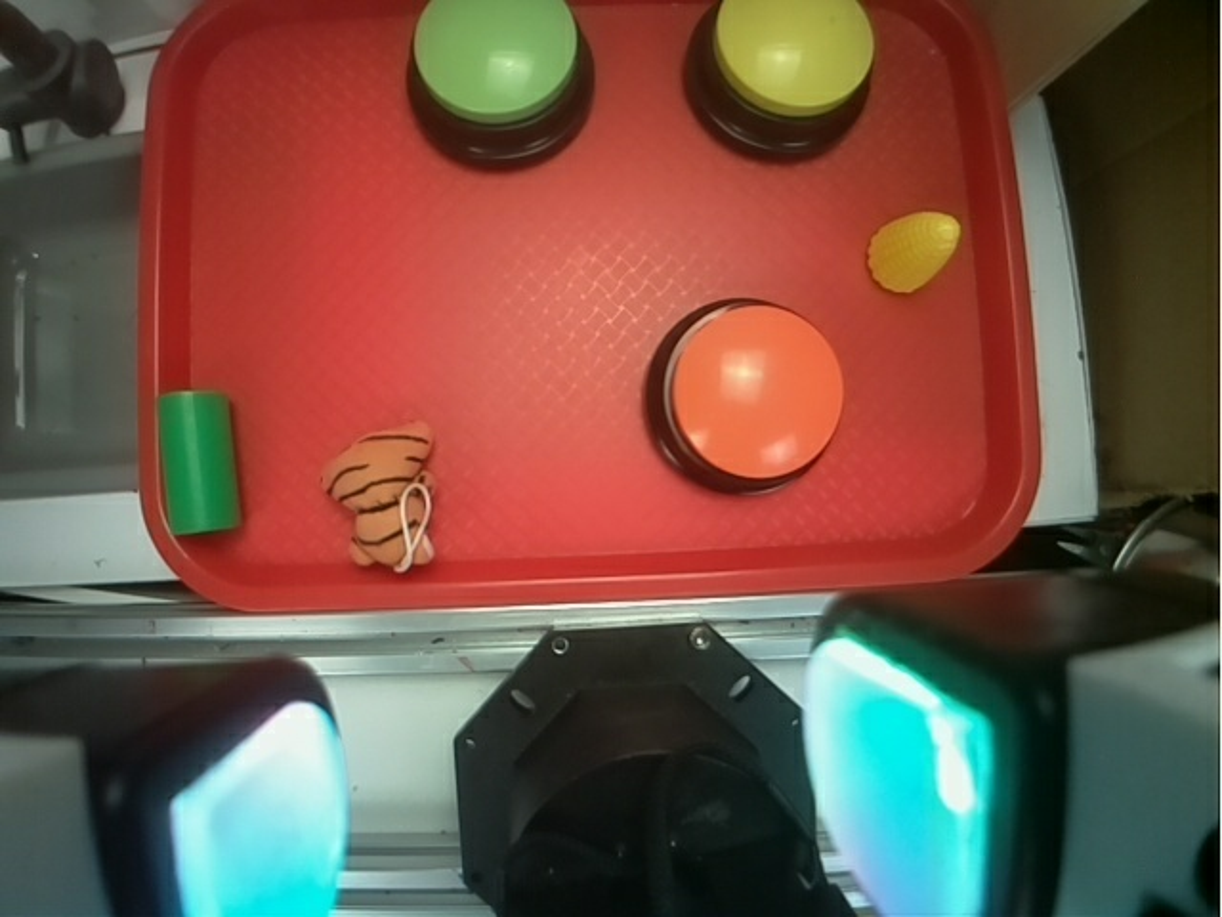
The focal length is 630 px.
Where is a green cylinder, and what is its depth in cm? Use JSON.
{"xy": [201, 461], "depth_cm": 26.3}
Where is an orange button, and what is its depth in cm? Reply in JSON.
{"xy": [758, 392], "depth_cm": 25.2}
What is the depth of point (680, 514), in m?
0.28
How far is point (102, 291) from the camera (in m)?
0.29
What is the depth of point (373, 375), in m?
0.28
